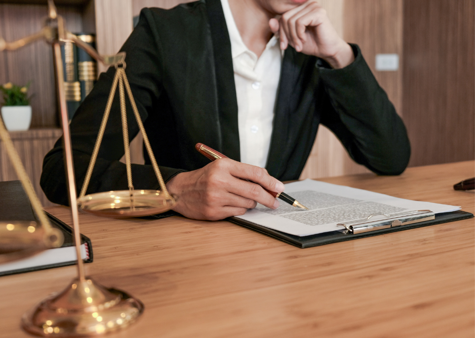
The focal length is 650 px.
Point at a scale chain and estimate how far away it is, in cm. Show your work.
Position in the image: (125, 135)
Endpoints: (119, 68), (132, 209)
Span in pixels = sqrt((132 - 119)^2 + (209 - 68)^2) = 142 px
True span: about 12.6 cm
Depth = focal length * true span / span in pixels = 650 * 12.6 / 142 = 57.7 cm
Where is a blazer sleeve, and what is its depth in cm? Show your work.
Position in the image: (112, 137)
Endpoints: (68, 203), (151, 15)
Span in pixels = sqrt((151 - 68)^2 + (203 - 15)^2) = 206 px
True span: about 31.4 cm
Depth = focal length * true span / span in pixels = 650 * 31.4 / 206 = 99.1 cm
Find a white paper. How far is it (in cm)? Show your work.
Position in the image: (331, 207)
Endpoints: (238, 217), (458, 207)
Span in pixels = sqrt((458 - 238)^2 + (217 - 207)^2) = 220 px
True span: about 26.4 cm
Depth = focal length * true span / span in pixels = 650 * 26.4 / 220 = 78.0 cm
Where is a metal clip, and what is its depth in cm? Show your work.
Position in the image: (387, 221)
Endpoints: (337, 225), (434, 213)
Span in pixels = sqrt((434 - 337)^2 + (225 - 213)^2) = 98 px
True span: about 10.6 cm
Depth = focal length * true span / span in pixels = 650 * 10.6 / 98 = 70.3 cm
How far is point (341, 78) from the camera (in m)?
1.087
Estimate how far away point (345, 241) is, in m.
0.675
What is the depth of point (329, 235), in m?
0.673
